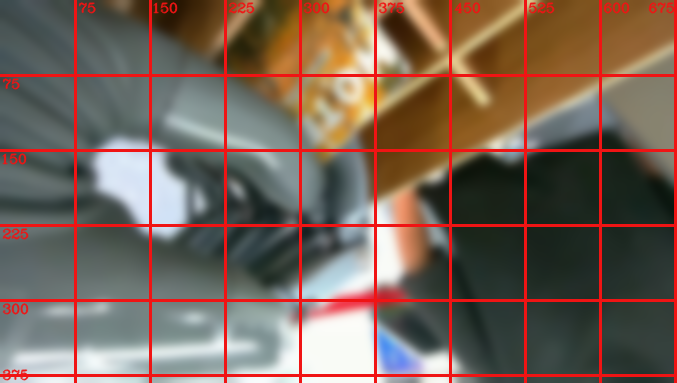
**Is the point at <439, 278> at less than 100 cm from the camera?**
Yep.

